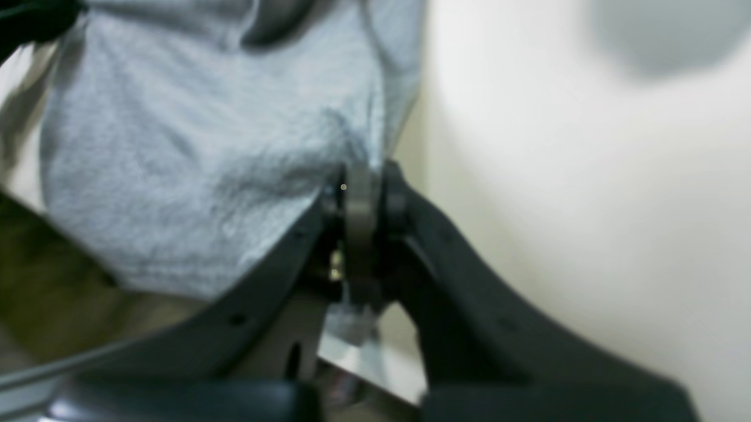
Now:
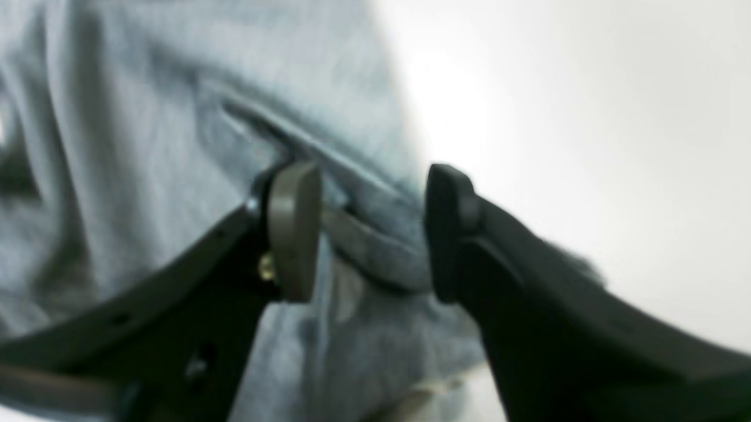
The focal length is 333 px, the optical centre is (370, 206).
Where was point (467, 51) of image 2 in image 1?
out of view
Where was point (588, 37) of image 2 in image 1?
out of view
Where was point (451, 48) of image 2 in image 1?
out of view
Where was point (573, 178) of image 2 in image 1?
out of view
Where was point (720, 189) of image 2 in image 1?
out of view
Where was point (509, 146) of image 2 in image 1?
out of view
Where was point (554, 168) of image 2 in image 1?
out of view
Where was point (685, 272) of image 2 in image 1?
out of view
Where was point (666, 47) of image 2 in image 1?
out of view
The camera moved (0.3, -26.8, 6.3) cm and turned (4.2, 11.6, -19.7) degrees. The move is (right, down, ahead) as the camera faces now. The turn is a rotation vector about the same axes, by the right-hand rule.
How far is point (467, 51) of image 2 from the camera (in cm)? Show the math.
In image 1: out of view, so can't triangulate
Depth by eye ≈ 16.3 cm
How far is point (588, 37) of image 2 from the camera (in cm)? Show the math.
In image 1: out of view, so can't triangulate
Depth by eye ≈ 15.7 cm
